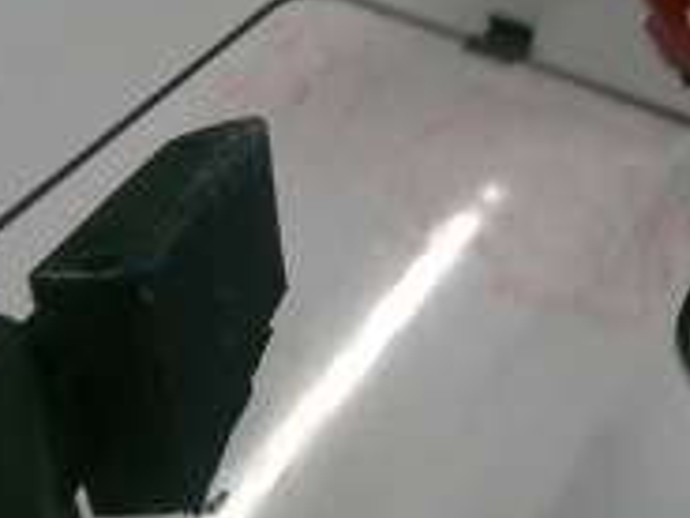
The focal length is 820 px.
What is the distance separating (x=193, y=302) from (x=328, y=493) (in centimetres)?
8.9

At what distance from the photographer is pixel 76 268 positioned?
0.081m

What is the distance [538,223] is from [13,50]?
173mm

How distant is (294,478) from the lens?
170mm

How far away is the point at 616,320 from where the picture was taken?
7.24 inches

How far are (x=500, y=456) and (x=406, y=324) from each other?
0.038 meters

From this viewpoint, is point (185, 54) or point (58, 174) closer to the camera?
point (58, 174)

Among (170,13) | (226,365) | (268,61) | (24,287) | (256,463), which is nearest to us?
(226,365)

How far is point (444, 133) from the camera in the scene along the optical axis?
0.748 feet

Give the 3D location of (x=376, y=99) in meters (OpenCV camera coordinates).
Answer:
(0.010, -0.047, 0.239)

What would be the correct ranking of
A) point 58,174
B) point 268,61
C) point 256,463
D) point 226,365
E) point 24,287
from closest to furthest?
point 226,365 < point 256,463 < point 24,287 < point 58,174 < point 268,61

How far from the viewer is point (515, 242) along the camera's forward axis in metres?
0.201

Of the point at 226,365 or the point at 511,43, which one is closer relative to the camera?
the point at 226,365

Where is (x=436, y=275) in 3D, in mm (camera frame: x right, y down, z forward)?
(23, 4, 197)

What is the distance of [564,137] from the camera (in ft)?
0.734

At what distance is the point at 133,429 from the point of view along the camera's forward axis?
8.6cm

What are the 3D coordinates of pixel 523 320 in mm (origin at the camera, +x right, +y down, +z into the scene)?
(42, 14, 187)

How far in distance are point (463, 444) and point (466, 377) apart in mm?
16

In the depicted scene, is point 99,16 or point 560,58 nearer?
point 560,58

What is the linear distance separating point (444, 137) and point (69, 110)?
10.9cm

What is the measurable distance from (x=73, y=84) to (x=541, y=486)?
0.181m

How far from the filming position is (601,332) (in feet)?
0.598

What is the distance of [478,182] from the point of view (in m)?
0.215
